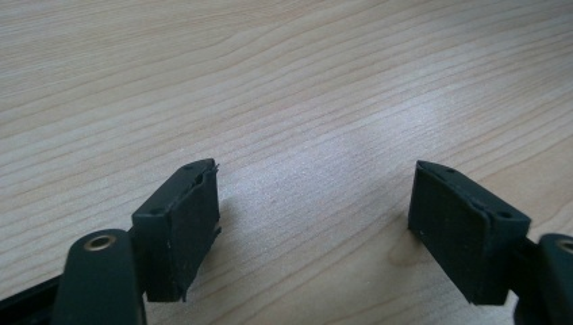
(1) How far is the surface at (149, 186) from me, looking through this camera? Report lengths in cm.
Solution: 11.1 cm
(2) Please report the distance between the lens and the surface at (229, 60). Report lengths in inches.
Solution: 5.7 in
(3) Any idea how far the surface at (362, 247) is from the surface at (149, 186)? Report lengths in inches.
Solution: 3.2 in
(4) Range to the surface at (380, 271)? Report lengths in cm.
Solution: 9.7 cm
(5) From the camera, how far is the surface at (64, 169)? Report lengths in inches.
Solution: 4.5 in
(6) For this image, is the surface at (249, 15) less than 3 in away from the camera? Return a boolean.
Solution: false
